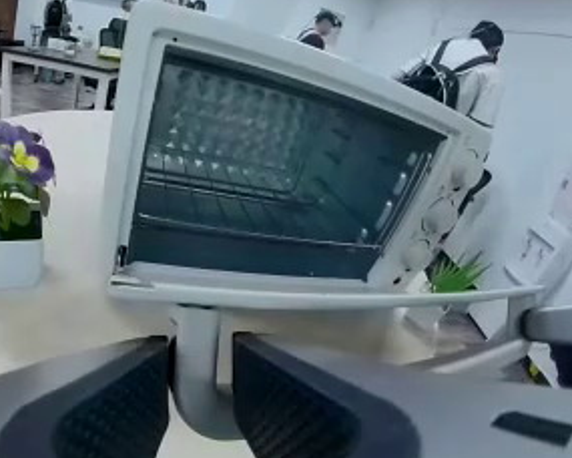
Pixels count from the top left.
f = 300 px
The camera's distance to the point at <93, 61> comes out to 143.3 centimeters.
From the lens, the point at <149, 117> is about 20.2 centimeters away.
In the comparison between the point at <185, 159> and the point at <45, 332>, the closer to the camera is the point at <45, 332>.
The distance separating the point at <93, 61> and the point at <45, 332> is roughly 192.4 centimeters.
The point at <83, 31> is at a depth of 335.0 centimeters.
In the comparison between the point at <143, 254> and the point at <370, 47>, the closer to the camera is the point at <143, 254>.
